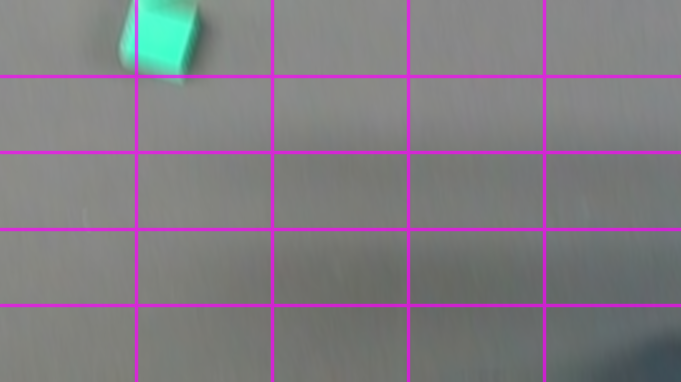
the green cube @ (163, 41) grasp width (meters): 0.04
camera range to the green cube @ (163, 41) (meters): 0.57
